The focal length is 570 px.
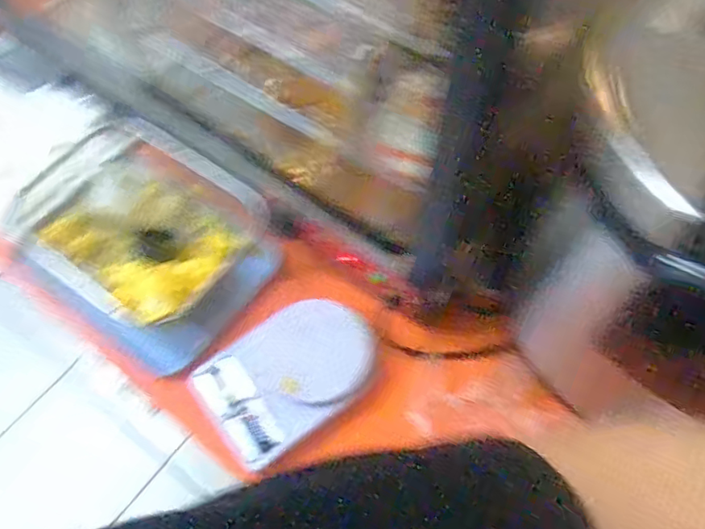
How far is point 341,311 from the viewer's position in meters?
0.65

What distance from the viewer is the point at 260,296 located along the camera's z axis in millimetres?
654

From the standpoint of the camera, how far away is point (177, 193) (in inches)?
27.70

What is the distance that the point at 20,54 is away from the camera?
79.1 centimetres

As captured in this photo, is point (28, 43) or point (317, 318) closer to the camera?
point (317, 318)

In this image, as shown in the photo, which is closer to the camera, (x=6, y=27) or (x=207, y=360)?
(x=207, y=360)

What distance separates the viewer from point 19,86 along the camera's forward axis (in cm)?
82.5

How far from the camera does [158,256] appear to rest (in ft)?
2.28

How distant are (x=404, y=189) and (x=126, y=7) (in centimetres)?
42.9

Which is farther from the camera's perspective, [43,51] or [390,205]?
[43,51]

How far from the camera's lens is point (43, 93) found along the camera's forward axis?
85.2 cm

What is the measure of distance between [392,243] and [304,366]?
0.556ft

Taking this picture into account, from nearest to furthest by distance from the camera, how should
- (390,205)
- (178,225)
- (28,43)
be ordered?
(390,205) < (178,225) < (28,43)

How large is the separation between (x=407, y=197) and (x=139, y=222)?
1.087 ft

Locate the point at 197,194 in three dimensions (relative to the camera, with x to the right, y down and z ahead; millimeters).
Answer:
(-193, -87, 705)

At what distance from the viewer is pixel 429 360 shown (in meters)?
0.64

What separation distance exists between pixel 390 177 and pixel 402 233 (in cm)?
6.3

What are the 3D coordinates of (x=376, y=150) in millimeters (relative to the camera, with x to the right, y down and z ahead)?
(26, -122, 605)

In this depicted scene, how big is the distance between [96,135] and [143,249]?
0.16 m

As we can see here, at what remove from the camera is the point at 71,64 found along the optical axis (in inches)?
36.19

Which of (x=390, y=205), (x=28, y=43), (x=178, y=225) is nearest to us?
(x=390, y=205)

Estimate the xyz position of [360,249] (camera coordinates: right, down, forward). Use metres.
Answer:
(0.009, -0.017, 0.641)

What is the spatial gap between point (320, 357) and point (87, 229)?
0.32 meters
